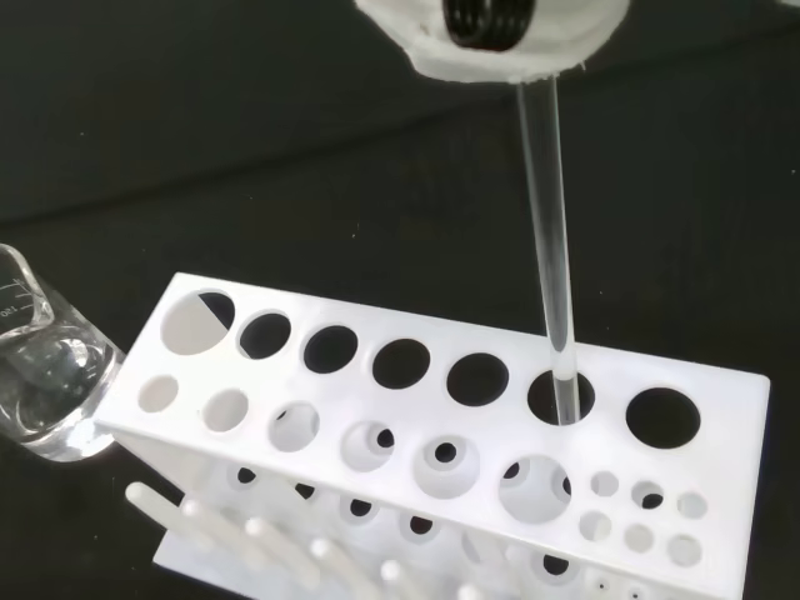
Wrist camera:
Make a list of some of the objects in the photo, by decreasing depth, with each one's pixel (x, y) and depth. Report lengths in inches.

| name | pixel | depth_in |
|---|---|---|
| glass beaker | [56, 368] | 14.2 |
| white test tube rack | [316, 448] | 10.3 |

